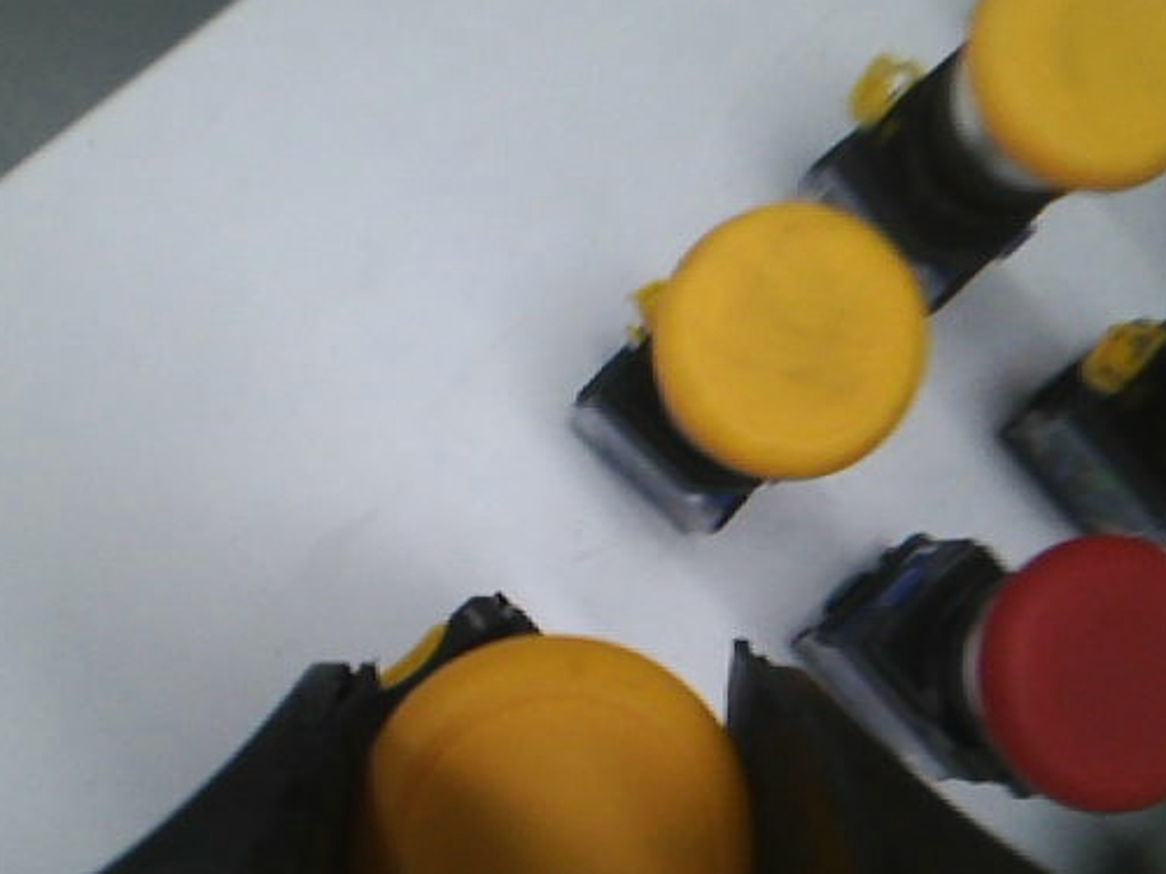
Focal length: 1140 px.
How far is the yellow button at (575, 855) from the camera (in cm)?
10.4
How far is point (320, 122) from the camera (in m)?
0.23
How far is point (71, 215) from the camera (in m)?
0.22
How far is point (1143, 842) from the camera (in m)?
0.24
